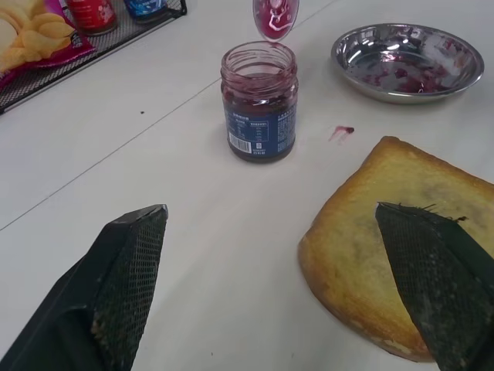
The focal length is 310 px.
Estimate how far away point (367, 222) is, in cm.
19.0
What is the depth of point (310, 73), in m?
0.338
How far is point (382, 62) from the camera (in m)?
0.336
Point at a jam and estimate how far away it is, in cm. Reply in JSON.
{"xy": [260, 115], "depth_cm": 21.2}
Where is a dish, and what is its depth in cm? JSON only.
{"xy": [409, 61], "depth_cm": 33.2}
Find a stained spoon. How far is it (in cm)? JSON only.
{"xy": [275, 15], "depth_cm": 20.9}
